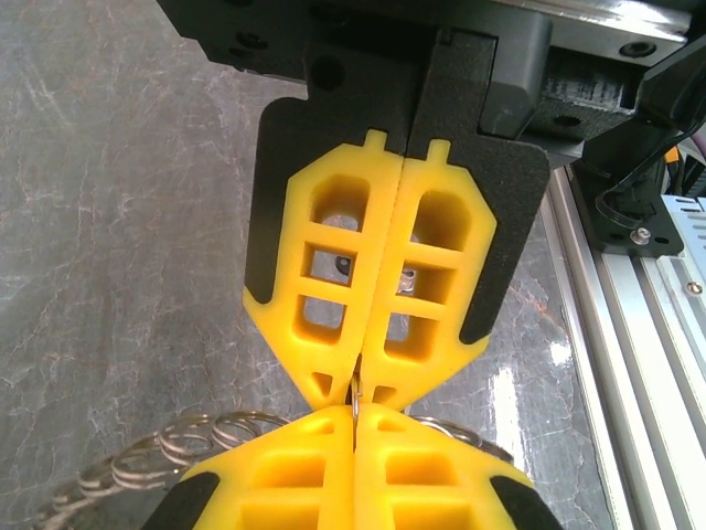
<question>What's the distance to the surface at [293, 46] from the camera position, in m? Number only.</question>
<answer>0.087</answer>
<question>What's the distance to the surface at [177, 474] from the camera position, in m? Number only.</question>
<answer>0.224</answer>
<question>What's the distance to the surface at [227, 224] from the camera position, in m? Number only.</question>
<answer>0.331</answer>
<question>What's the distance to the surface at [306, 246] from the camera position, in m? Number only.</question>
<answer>0.082</answer>
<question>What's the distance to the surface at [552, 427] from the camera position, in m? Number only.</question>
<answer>0.252</answer>
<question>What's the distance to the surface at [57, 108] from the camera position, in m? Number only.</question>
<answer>0.403</answer>
